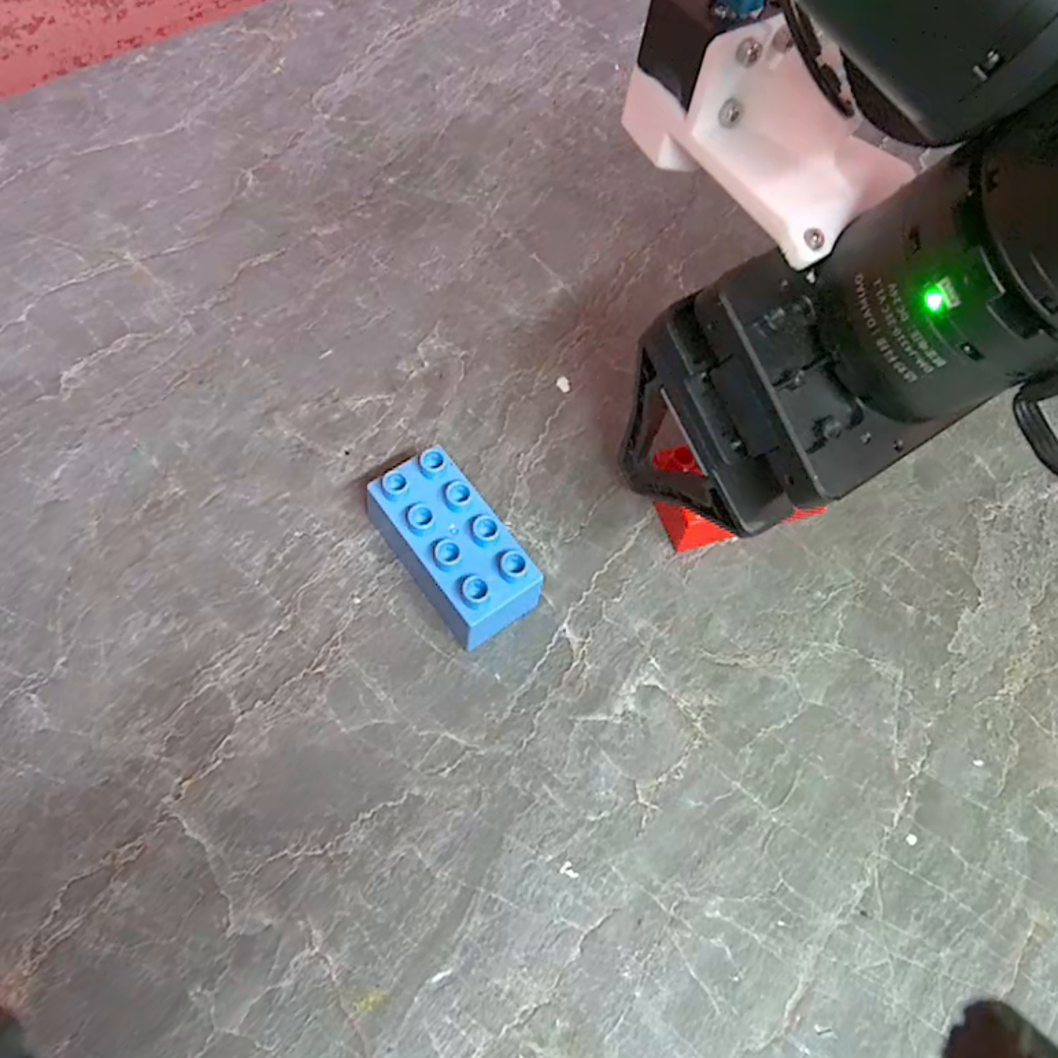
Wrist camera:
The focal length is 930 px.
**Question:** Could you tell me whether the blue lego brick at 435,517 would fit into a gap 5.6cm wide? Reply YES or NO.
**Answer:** YES

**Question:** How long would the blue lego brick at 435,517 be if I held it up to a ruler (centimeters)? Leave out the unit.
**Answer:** 6.6

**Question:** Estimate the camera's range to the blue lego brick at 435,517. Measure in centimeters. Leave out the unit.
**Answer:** 32.0

